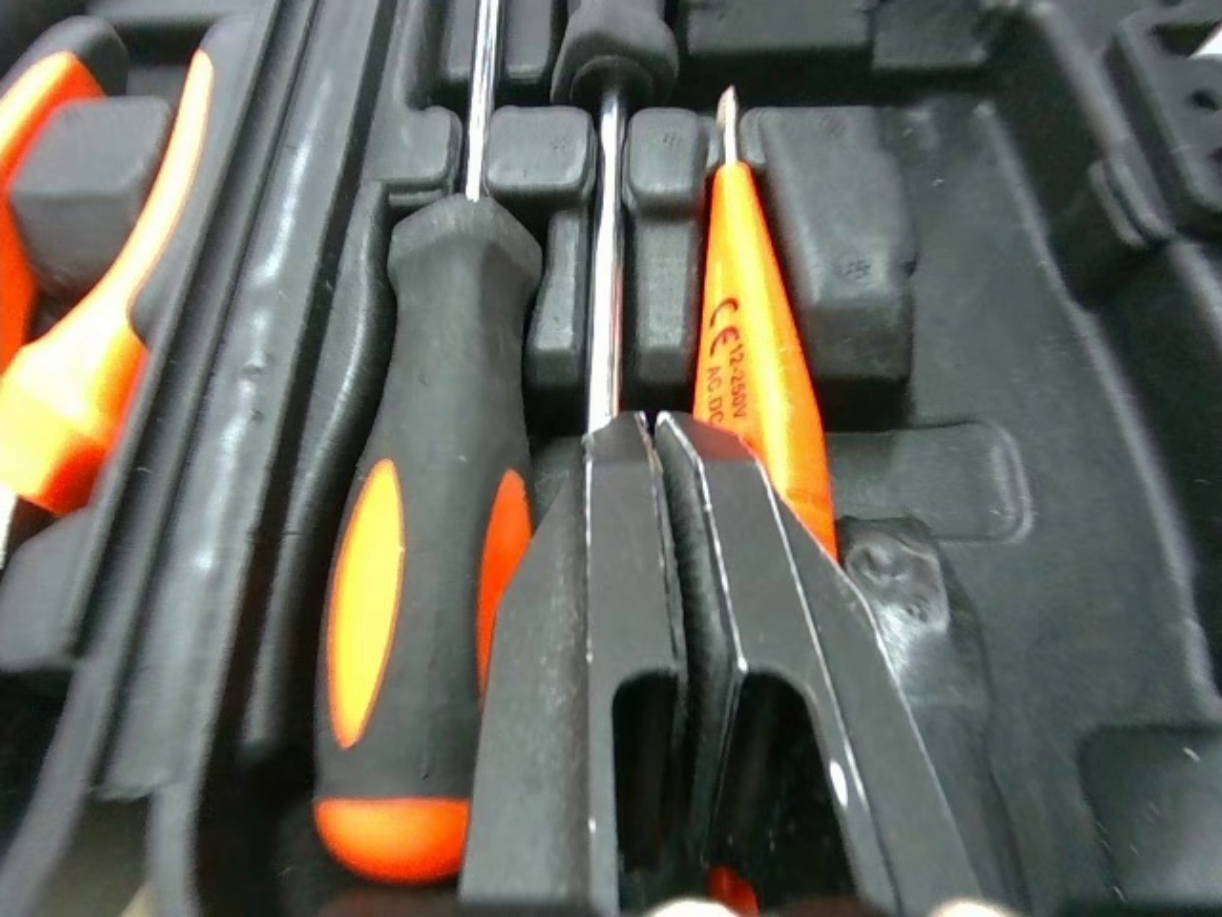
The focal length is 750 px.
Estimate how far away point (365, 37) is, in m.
0.132
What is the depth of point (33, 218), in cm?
12.8
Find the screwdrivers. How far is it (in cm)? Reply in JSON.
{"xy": [432, 574], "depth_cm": 8.6}
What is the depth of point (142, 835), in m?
0.082
